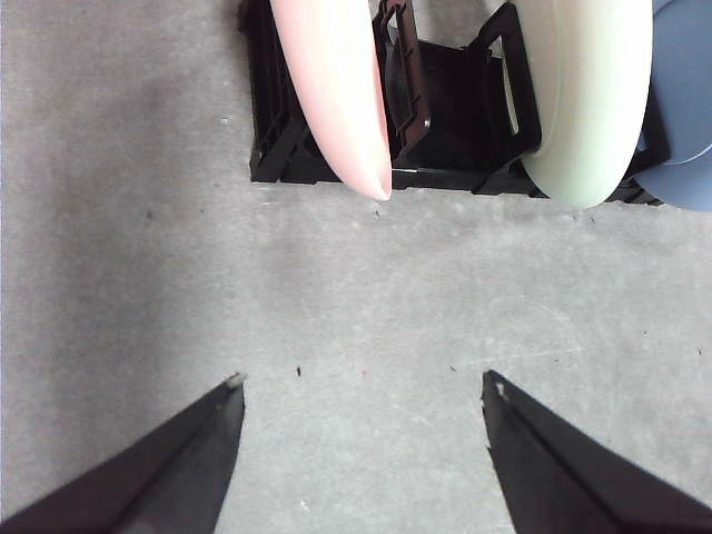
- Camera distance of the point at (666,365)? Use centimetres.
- Roughly 44.0 cm from the viewpoint.
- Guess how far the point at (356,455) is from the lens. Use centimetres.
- Maybe 30.4 cm.
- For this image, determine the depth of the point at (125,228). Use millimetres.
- Its depth is about 278 mm.
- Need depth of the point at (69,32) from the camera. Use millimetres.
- Around 289 mm.
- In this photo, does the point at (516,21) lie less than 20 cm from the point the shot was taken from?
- No.
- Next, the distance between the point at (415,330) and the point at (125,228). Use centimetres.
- Looks like 18.9 cm.
